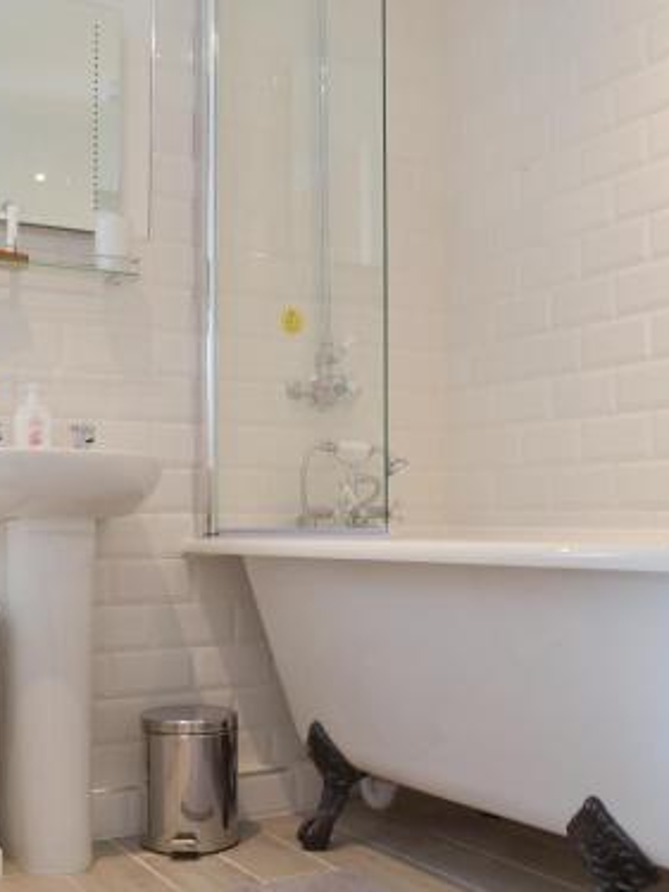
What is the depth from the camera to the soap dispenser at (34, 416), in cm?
259.6
